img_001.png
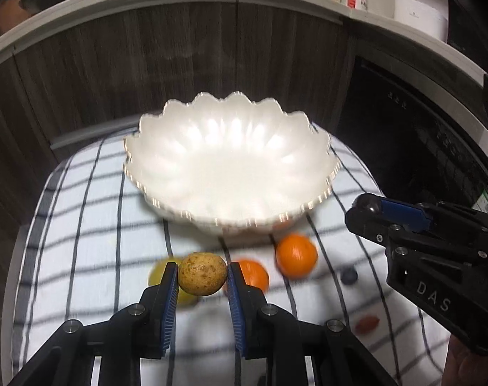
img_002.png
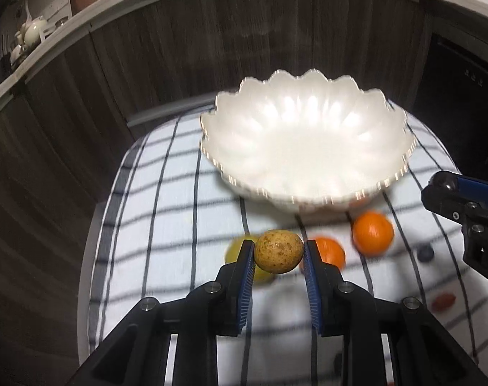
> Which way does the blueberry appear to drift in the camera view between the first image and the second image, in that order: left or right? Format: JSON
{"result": "right"}
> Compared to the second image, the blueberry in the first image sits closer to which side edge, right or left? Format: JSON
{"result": "left"}
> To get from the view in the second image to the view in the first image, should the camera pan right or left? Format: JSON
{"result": "right"}
